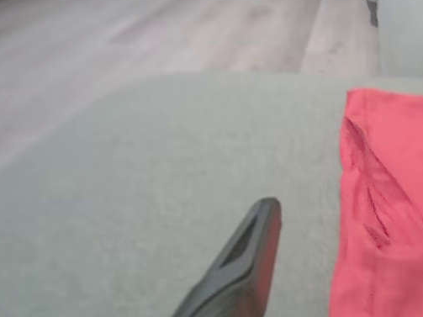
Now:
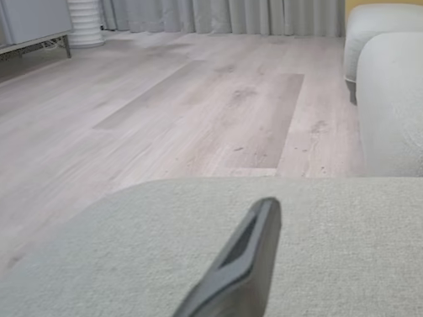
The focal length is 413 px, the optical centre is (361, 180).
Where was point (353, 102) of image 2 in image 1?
[373, 22]
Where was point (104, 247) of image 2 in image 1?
[123, 123]
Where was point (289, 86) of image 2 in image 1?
[307, 5]
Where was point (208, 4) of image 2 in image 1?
out of view
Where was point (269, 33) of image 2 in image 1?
out of view
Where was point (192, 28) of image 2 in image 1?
out of view
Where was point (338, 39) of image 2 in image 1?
out of view
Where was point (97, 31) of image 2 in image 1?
out of view
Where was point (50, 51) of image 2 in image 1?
out of view
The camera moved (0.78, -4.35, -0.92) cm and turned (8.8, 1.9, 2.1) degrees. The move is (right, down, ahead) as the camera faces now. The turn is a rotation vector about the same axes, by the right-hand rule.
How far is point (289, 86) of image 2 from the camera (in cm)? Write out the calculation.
In image 1: (307, 5)
Lens distortion: small
Corrected for the turn = (307, 5) rotated by (-8.8, -1.9, -2.1) degrees = (291, 77)
Disparity in y = 77 - 86 = -9 px, too small to triangulate
Depth ≈ 210.6 cm
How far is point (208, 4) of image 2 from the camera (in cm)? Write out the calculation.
In image 1: out of view, so can't triangulate
Depth ≈ 341.2 cm
